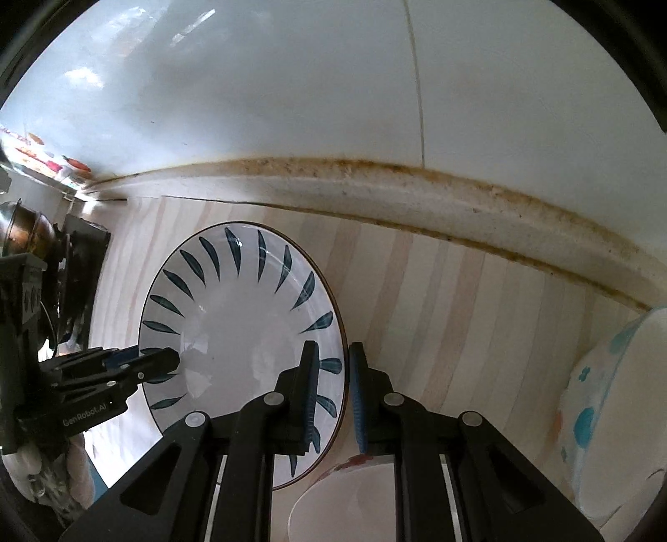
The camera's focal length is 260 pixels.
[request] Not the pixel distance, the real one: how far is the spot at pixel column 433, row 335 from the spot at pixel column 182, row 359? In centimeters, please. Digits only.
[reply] 17.8
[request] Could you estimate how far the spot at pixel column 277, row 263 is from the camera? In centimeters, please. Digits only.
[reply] 15.3
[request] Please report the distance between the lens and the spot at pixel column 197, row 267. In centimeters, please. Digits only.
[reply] 16.5
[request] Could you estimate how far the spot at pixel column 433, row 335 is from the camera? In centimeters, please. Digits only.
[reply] 14.1
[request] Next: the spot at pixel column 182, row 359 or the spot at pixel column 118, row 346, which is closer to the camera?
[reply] spot at pixel column 182, row 359
